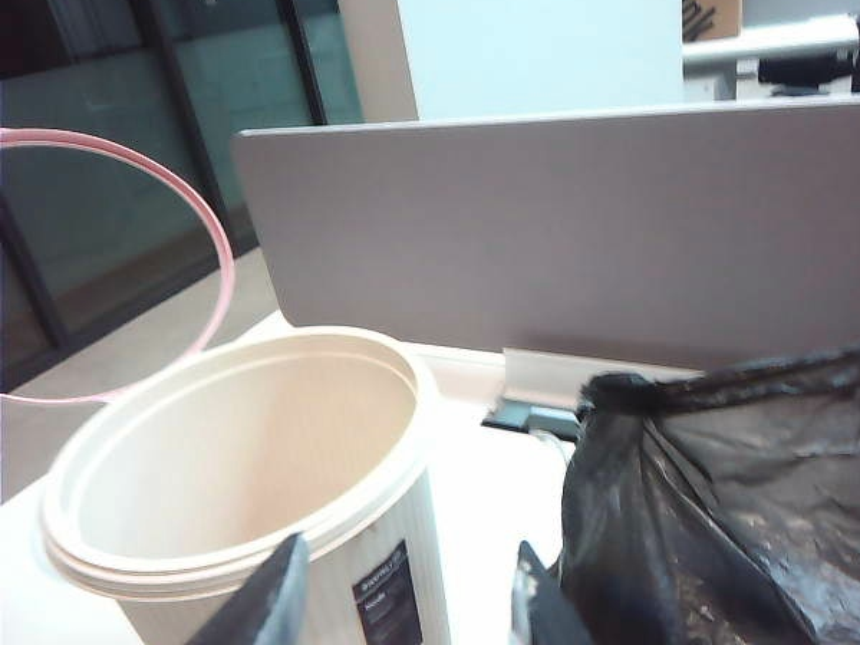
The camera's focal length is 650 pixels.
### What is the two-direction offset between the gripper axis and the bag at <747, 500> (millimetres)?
148 millimetres right; 181 millimetres down

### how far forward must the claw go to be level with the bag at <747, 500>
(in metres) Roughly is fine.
0.17 metres

